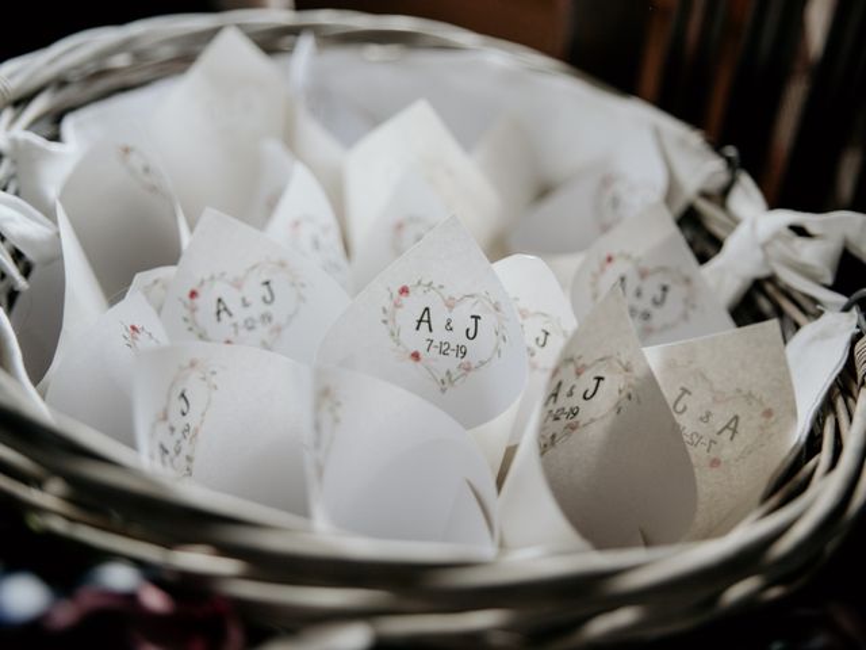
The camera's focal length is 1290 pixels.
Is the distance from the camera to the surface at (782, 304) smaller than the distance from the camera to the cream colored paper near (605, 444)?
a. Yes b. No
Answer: b
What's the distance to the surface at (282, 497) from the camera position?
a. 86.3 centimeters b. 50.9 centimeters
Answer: b
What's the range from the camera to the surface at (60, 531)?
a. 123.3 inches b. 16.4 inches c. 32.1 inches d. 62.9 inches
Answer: b
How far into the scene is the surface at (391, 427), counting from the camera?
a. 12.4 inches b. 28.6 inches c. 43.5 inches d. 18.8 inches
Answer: d
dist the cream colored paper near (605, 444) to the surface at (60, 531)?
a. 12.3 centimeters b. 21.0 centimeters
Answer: b
